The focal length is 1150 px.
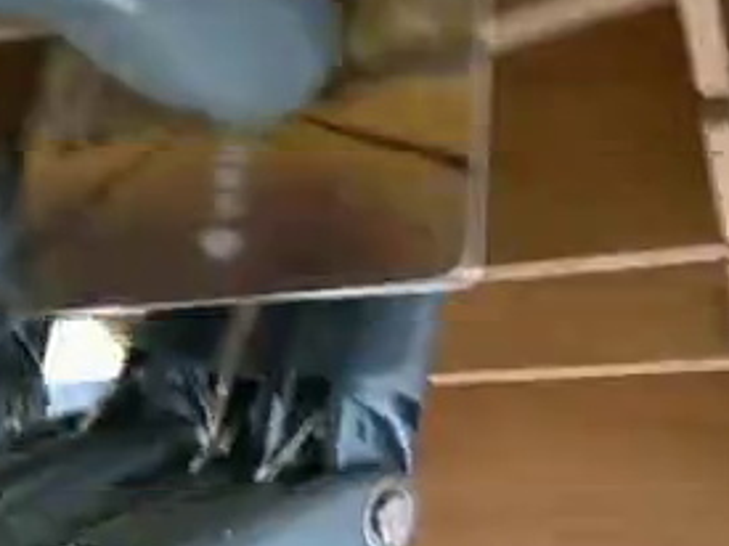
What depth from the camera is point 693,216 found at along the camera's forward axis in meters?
0.165

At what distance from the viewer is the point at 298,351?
140 millimetres

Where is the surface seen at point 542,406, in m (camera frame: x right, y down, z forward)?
(0.037, 0.028, 0.245)

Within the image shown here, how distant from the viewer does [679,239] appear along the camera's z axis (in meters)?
0.164

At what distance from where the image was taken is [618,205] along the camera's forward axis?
6.70 inches

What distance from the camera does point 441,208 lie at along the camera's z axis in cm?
11.6

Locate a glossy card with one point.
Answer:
(258, 197)

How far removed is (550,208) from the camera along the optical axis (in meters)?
0.174

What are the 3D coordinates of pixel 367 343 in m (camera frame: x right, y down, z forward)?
(0.000, 0.008, 0.140)

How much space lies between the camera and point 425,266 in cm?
11.4

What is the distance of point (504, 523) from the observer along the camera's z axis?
0.783ft
